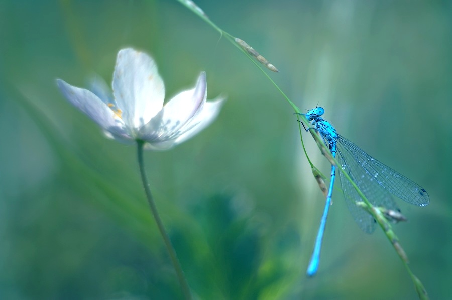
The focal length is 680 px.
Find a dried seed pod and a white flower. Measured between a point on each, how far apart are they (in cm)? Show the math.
Dried seed pod: at (255, 55), depth: about 12.1 cm
White flower: at (144, 104), depth: about 13.1 cm
Offset in the image plane: about 2.2 cm
Depth offset = 13.1 - 12.1 = 1.0 cm
Total distance = sqrt(offset in the image plane^2 + depth offset^2) = sqrt(2.2^2 + 1.0^2) = 2.4 cm
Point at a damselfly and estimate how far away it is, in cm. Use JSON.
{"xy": [362, 178], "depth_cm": 16.2}
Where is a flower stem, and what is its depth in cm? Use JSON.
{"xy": [160, 224], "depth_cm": 12.5}
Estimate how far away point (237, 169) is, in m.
0.208
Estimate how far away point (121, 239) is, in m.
0.182
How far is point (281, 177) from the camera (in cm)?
20.6
